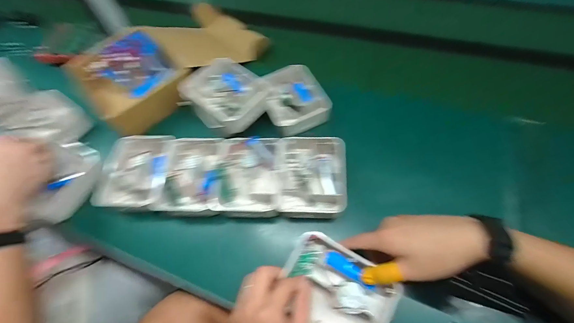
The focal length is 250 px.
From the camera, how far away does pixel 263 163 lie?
40.9 cm

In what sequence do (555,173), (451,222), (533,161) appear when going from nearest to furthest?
(451,222), (555,173), (533,161)

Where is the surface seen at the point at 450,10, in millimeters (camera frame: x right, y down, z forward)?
(359, -332, 549)

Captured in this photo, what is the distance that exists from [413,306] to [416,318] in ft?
0.042

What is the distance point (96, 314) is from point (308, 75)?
63.0 centimetres

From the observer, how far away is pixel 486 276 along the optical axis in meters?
0.251

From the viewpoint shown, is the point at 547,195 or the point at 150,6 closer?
the point at 547,195

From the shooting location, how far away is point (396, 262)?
0.283 meters

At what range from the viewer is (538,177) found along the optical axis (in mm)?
357

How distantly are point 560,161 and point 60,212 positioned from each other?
2.440ft

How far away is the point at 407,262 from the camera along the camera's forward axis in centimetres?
27.7

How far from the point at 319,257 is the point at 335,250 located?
1.01 inches

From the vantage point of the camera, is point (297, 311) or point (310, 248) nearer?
point (297, 311)

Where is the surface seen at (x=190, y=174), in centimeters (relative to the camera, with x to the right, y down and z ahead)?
(-16.1, 2.1, 41.5)

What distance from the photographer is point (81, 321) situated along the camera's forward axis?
0.502m

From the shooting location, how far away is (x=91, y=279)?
1.784ft

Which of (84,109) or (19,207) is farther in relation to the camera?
(84,109)

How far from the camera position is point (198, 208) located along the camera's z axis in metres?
0.387

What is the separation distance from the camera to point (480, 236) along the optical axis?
24.8 centimetres

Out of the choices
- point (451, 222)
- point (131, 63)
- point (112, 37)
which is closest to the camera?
point (451, 222)

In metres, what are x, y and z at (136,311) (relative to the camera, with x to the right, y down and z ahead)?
(-0.312, 0.311, 0.518)

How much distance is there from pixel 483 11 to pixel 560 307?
1.648ft

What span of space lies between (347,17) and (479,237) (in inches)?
27.95
